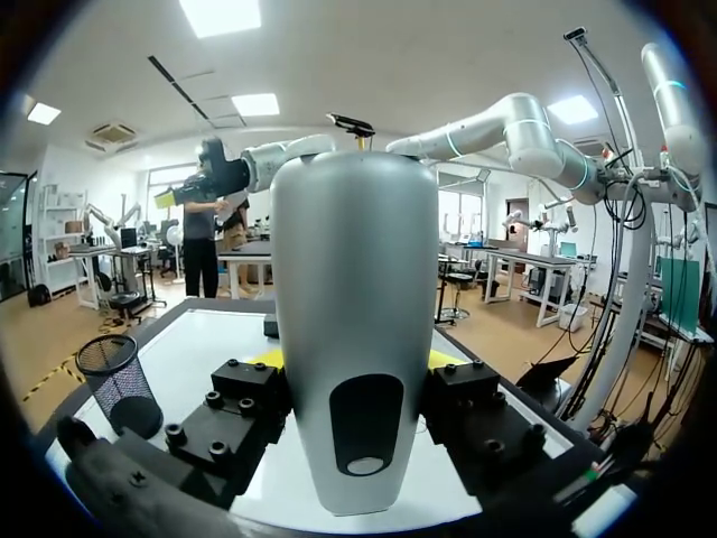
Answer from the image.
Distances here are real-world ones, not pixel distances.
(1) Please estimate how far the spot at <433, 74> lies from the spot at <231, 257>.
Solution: ~2.53 m.
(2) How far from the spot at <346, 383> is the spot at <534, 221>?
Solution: ~3.42 m.
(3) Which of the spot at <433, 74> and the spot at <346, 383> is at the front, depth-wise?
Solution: The spot at <346, 383>.
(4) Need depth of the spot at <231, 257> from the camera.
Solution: ~1.46 m.
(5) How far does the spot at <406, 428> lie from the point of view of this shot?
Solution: ~0.08 m.
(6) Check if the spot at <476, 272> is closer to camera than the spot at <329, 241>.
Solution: No.
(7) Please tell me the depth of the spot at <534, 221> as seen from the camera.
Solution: ~2.48 m.
